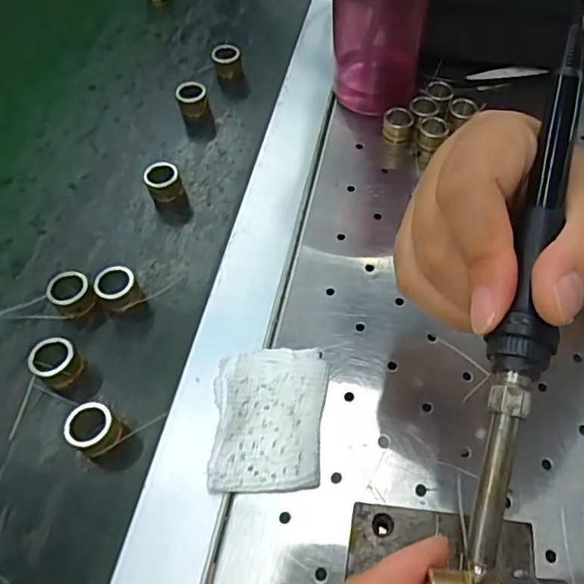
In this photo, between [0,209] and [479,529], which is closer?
[479,529]

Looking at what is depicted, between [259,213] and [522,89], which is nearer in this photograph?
[259,213]

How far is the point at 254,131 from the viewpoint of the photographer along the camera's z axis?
0.40m

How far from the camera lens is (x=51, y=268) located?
1.130ft

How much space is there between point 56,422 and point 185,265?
10.1 centimetres

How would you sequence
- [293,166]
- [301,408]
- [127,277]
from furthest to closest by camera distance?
[293,166] → [127,277] → [301,408]

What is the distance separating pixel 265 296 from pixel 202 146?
0.14 m

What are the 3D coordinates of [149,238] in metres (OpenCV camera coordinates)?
(-0.082, -0.033, 0.352)

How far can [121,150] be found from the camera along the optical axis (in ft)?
1.30

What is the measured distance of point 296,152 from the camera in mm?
373

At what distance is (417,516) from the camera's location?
0.795ft

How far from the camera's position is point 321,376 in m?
0.28

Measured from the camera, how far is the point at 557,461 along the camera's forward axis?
0.848 ft

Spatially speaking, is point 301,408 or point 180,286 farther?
point 180,286

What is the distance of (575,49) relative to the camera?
21.2 cm

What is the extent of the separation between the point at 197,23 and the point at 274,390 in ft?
1.13

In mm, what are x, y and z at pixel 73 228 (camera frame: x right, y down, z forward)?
(-127, -39, 359)

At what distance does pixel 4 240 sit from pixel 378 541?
268 mm

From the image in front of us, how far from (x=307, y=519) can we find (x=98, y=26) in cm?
42.9

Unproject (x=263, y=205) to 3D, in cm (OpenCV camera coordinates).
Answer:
(-1.5, -5.4, 35.1)

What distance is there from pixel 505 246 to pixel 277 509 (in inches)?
6.30

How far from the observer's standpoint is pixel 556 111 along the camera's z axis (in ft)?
0.62

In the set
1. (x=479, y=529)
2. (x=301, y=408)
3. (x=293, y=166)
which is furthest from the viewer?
(x=293, y=166)
